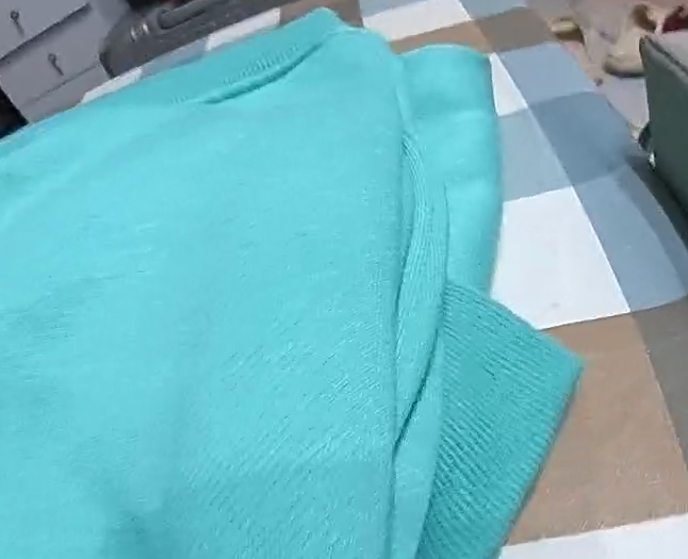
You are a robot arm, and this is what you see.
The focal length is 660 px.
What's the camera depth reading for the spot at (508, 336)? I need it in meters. 0.153 m
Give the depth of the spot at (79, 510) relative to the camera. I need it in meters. 0.129 m
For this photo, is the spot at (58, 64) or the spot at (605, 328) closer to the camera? the spot at (605, 328)
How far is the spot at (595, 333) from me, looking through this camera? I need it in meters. 0.161 m
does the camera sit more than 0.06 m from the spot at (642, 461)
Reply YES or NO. YES
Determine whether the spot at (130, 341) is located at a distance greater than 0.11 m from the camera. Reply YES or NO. YES
